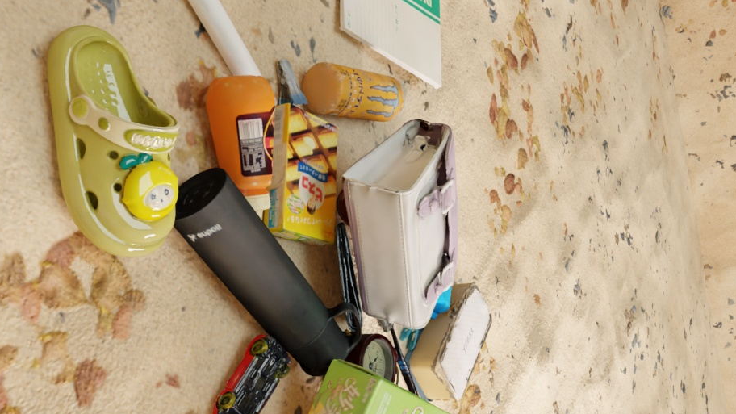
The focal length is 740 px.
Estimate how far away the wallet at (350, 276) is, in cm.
84.3
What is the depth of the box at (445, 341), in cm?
103.5
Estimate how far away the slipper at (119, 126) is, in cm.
59.2
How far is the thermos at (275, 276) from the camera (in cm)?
72.7
